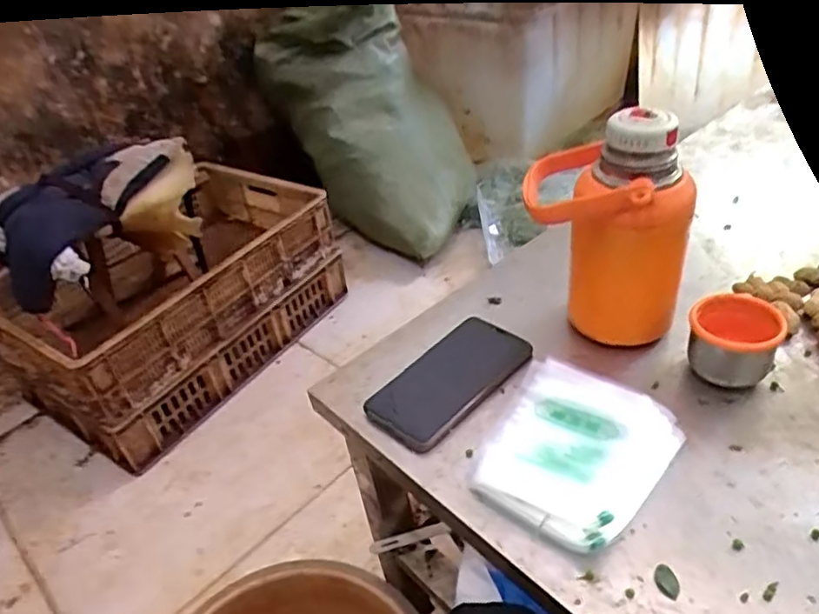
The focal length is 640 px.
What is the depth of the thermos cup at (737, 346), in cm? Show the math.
Edges: (688, 337), (786, 337)
True span ≈ 8.1 cm
Apparent span = 786 - 688 = 98 px
Distance from the camera = focal length * true span / apparent span = 640 * 8.1 / 98 = 52.9 cm
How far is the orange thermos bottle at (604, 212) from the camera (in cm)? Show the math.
Edges: (622, 108), (622, 347)
True span ≈ 20.5 cm
Apparent span = 347 - 108 = 239 px
Distance from the camera = focal length * true span / apparent span = 640 * 20.5 / 239 = 54.9 cm
